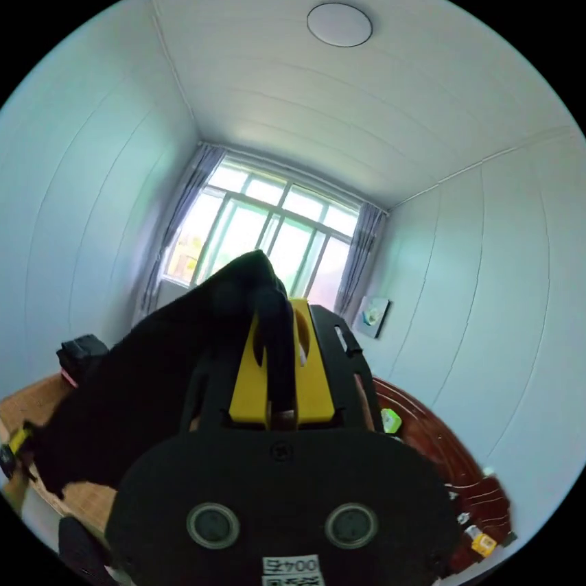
### is the camera less than 100 centimetres away from point (141, 301)
No

### Could you check which is nearer to the camera, point (149, 227) or point (357, 439)?
Point (357, 439)

### How far off is point (416, 191) from whoever took this picture, in cm? Roughly is fine. Say it as you would aloud.
Two hundred fourteen centimetres

### Point (337, 300) is how far from the camera, in cm? Roughly is fine. Say it as you would aloud.
Two hundred eighty centimetres

### Based on this photo, what's the distance between point (416, 191) and point (189, 173), in cm? Roughly is fine. Say it as you would aloud.
Three hundred thirty-three centimetres

